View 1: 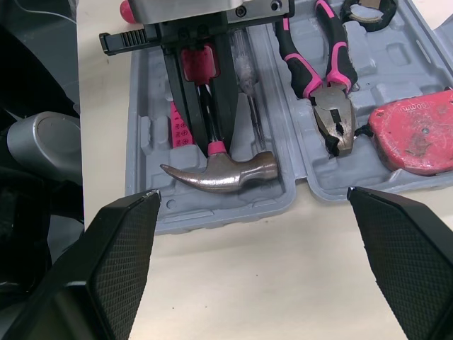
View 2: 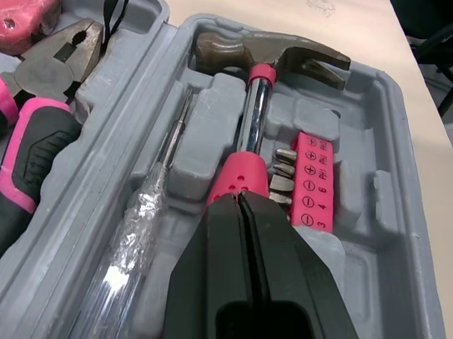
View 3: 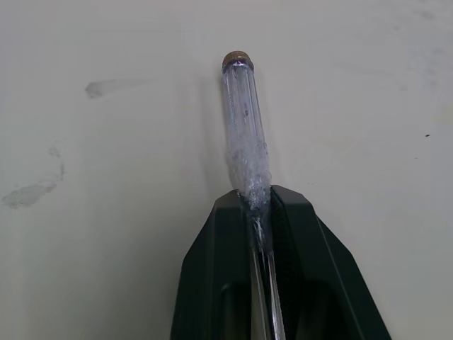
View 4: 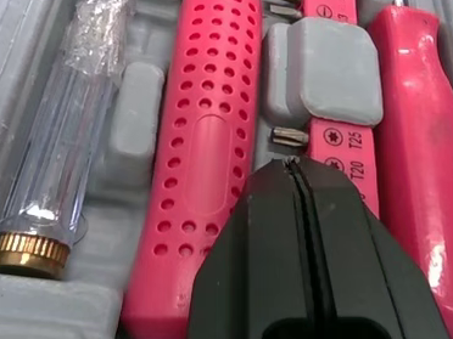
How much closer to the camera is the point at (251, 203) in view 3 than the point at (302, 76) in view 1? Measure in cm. 13.1 centimetres
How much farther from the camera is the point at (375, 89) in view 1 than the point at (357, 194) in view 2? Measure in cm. 7.9 centimetres
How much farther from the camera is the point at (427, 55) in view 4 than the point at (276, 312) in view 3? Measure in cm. 3.9 centimetres
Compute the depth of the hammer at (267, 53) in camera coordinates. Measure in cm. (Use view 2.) 15.9 centimetres
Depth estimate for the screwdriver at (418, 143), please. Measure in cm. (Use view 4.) 10.3 centimetres
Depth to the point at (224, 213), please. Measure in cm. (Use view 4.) 9.2 centimetres
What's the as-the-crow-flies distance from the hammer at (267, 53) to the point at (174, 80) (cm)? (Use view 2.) 4.9 centimetres
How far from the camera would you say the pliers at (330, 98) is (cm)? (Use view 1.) 20.6 centimetres
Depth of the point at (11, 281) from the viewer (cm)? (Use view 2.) 8.3 centimetres
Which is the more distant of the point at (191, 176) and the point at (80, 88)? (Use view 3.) The point at (80, 88)
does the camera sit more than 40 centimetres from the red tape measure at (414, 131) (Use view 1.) No
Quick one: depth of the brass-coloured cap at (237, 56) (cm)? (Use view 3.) 11.5 centimetres
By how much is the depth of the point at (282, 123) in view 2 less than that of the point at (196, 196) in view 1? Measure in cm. 6.4 centimetres
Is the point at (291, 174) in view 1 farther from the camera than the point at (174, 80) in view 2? Yes
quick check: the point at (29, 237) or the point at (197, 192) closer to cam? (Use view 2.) The point at (29, 237)
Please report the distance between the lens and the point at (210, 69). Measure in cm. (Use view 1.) 17.3 centimetres
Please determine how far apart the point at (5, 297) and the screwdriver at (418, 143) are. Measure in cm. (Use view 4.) 8.4 centimetres
